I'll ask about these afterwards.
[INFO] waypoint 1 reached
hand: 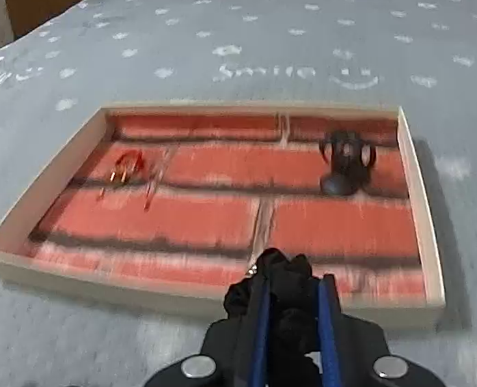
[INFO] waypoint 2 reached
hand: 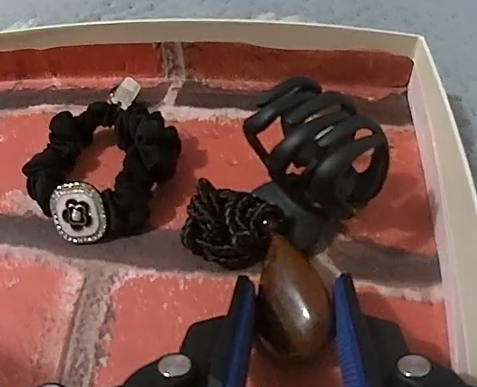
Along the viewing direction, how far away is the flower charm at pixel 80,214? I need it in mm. In camera coordinates, the flower charm at pixel 80,214 has a depth of 146 millimeters.
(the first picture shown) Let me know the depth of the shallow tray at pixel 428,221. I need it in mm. The shallow tray at pixel 428,221 has a depth from the camera of 269 millimeters.
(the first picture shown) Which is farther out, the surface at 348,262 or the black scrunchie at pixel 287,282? Of the surface at 348,262 and the black scrunchie at pixel 287,282, the one sitting further away is the surface at 348,262.
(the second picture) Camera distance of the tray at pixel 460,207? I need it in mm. In camera coordinates, the tray at pixel 460,207 has a depth of 121 millimeters.
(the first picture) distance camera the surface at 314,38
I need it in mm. The depth of the surface at 314,38 is 719 millimeters.
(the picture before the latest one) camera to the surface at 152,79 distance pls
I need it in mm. The surface at 152,79 appears at a camera distance of 624 millimeters.
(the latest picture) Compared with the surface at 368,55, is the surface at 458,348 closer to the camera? Yes.
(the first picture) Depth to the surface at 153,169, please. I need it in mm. Along the camera's viewing axis, the surface at 153,169 is 407 millimeters out.
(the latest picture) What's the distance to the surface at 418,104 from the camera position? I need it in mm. The range from the camera to the surface at 418,104 is 171 millimeters.
